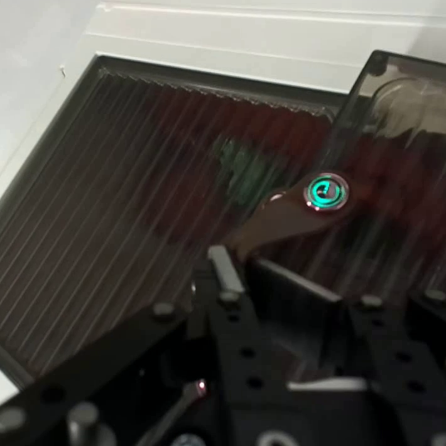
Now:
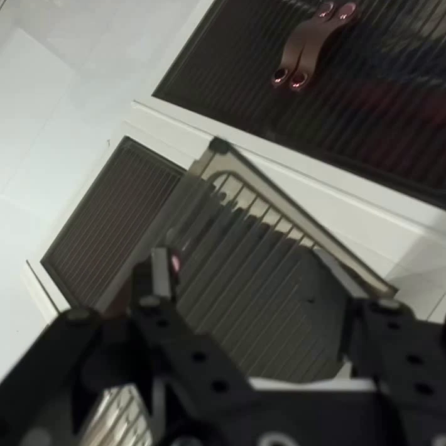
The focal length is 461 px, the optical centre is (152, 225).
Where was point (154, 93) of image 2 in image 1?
out of view
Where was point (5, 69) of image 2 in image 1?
out of view
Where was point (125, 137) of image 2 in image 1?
[98, 58]
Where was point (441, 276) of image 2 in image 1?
out of view
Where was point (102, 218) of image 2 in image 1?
[68, 202]
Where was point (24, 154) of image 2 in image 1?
out of view
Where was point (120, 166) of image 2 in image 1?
[93, 108]
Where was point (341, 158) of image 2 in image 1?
out of view
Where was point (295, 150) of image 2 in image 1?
out of view
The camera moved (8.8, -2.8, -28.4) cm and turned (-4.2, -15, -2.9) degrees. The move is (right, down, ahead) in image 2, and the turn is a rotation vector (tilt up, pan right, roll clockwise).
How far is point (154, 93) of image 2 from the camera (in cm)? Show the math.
In image 1: out of view, so can't triangulate
Depth by eye ≈ 59.6 cm
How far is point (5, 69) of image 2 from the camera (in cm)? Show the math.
In image 1: out of view, so can't triangulate
Depth by eye ≈ 196.3 cm
